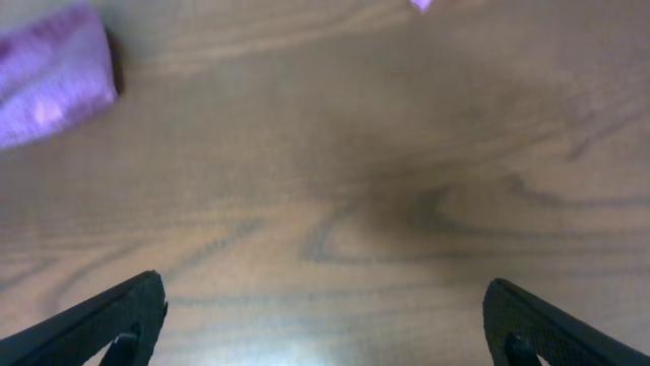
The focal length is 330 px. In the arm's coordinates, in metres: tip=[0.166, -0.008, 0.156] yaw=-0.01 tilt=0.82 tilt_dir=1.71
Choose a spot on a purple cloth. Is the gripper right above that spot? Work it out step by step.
Purple cloth: pixel (57, 86)
Where the gripper would land: (358, 308)
Error right in the image ~ -0.281 m
Error up in the image ~ 0.199 m
Image right, in the arm's axes = (cos(yaw), sin(yaw)) = (cos(-0.01), sin(-0.01)) = (1.000, -0.010)
Image up, in the arm's axes = (-sin(yaw), cos(yaw)) = (0.010, 1.000)
Move = error right * image right + error up * image up = -0.281 * (1.000, -0.010) + 0.199 * (0.010, 1.000) = (-0.279, 0.202) m
Target = tip + move = (0.166, -0.008) + (-0.279, 0.202) = (-0.113, 0.194) m
Length of the move = sqrt((-0.279)**2 + 0.202**2) = 0.344 m
Lined up (within 0.02 m)? 0.344 >= 0.02, so no
